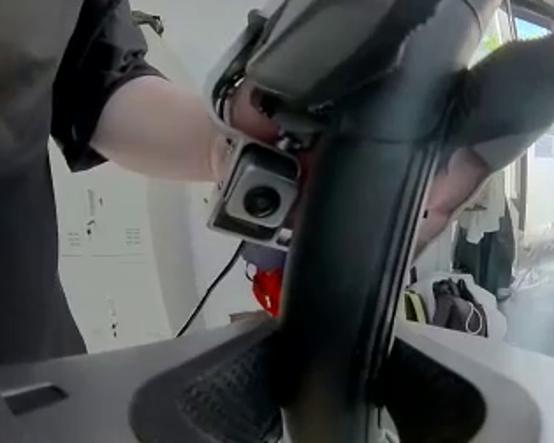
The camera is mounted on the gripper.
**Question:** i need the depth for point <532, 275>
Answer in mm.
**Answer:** Around 1383 millimetres

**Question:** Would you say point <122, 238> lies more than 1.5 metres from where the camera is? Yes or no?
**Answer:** No

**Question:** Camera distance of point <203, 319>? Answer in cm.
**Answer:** Around 151.1 centimetres

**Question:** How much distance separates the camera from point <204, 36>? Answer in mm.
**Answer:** Around 1228 millimetres

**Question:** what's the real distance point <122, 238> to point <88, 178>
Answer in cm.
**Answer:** Around 26.4 centimetres

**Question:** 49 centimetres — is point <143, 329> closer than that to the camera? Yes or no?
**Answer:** No

